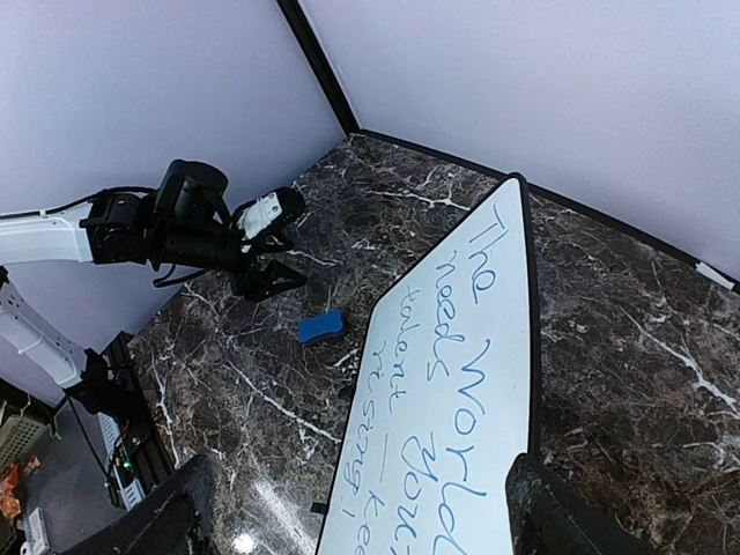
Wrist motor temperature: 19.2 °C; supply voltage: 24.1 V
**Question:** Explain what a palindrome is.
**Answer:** A palindrome is a word or phrase that reads the same forwards and backwards, such as "level".

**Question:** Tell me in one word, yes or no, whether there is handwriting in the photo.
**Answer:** Yes

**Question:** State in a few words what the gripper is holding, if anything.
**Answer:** Nothing clearly held; jaws look open

**Question:** camera distance: the whiteboard at (463, 382) less than the surface at (36, 106)? Return a boolean.
**Answer:** true

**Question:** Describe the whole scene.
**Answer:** A white board with blue handwriting is on a dark, marble-patterned surface with pale veins, and a small blue eraser lies nearby. A robot arm with a black gripper reaches in from the left, and pale walls with black trim stand behind. Dark gripper parts show at the bottom of the view.

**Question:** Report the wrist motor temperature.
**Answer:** The wrist motor temperature is 19.2 °C.

